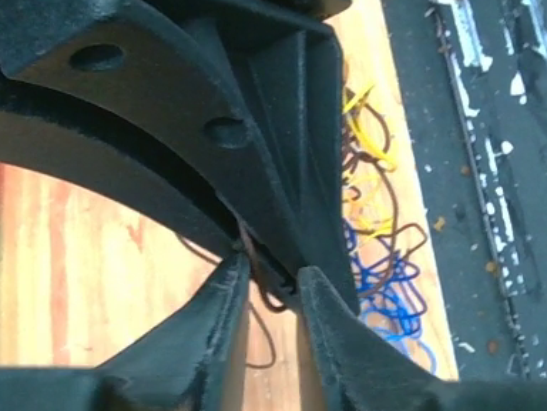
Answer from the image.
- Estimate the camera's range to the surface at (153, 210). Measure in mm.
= 137
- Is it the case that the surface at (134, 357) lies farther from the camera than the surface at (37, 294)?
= No
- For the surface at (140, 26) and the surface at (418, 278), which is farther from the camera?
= surface at (418, 278)
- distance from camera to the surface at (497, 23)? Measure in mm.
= 423
